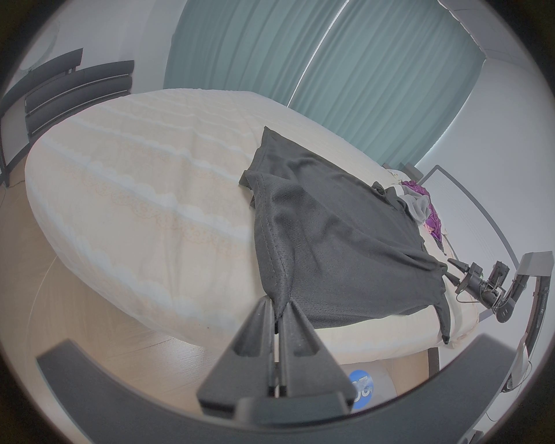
Query: What is the depth value of the spot at pixel <380, 232>?
Result: About 0.262 m.
Query: Report the depth value at the spot at pixel <340, 141>.
Result: About 0.832 m.
Query: Estimate the camera's range to the spot at pixel <179, 200>.
Result: About 0.129 m.
Query: Does the spot at pixel <412, 172> lie farther from the camera than the spot at pixel <409, 261>?
Result: Yes.
Query: What's the length of the vector from the spot at pixel <409, 261> to the spot at pixel <380, 232>?
Result: About 0.084 m.
